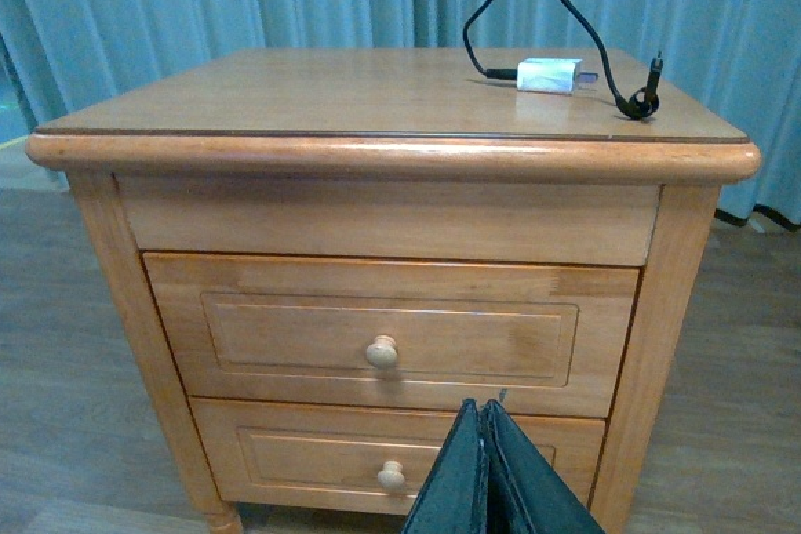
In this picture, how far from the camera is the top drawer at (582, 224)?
0.362 m
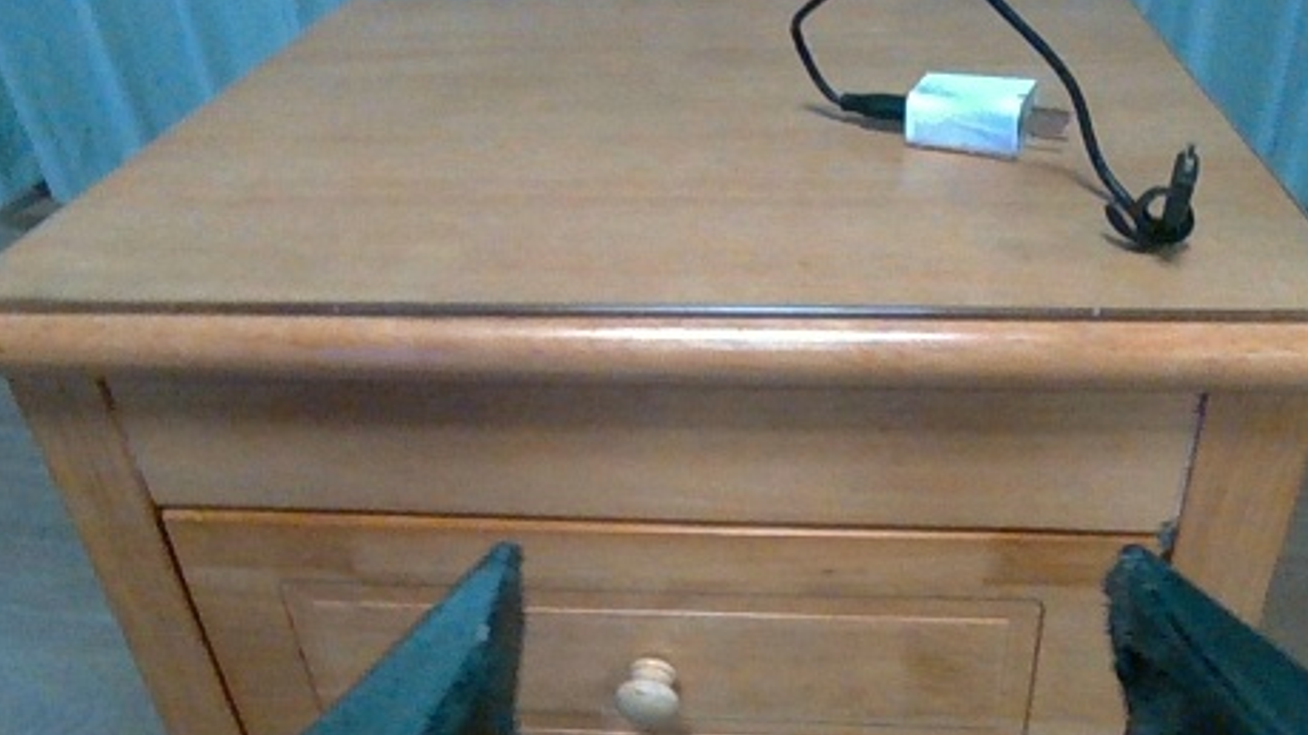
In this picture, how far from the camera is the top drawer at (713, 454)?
0.382 m
